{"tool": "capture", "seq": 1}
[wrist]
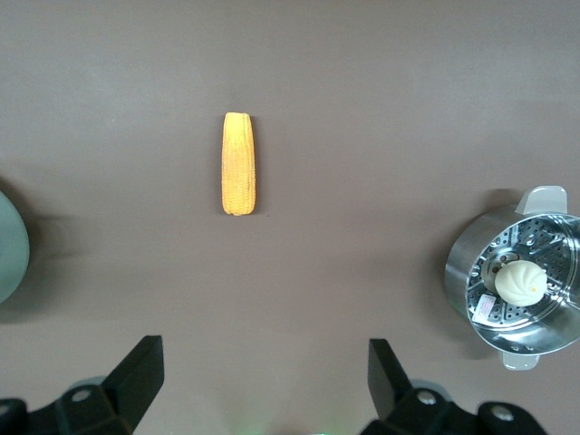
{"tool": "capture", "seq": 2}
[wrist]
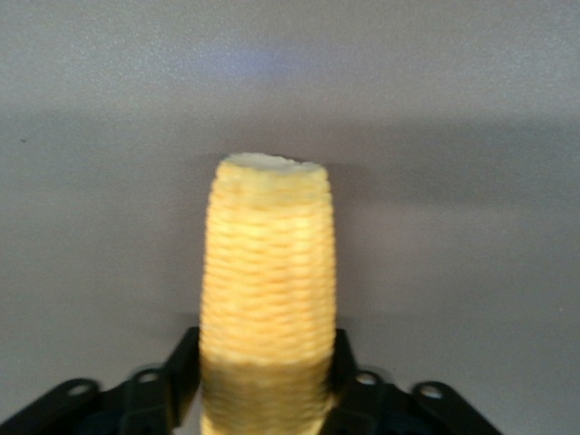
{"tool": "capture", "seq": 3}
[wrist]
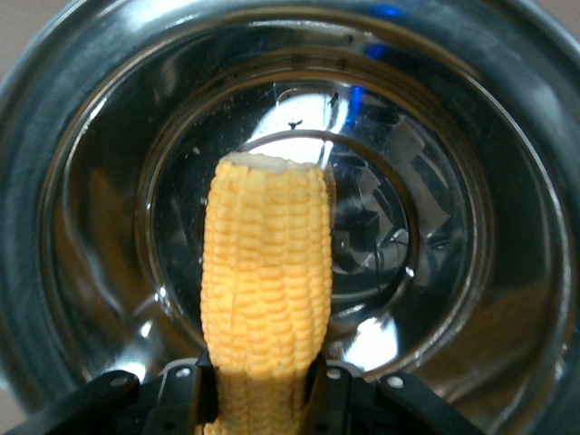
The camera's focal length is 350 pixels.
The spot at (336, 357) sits 22 cm from the camera.
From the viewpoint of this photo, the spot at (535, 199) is 17 cm away.
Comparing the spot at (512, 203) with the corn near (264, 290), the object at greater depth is the spot at (512, 203).
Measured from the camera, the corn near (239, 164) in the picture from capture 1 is 52 cm away.
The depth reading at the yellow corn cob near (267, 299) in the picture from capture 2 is 12 cm.
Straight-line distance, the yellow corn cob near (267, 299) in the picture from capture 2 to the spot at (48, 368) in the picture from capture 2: 13 cm.
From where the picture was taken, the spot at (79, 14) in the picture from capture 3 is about 12 cm away.
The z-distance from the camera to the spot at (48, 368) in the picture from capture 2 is 17 cm.
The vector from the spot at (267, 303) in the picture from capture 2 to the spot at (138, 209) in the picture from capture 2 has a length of 7 cm.
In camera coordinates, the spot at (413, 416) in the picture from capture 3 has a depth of 10 cm.
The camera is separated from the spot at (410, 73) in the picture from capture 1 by 54 cm.
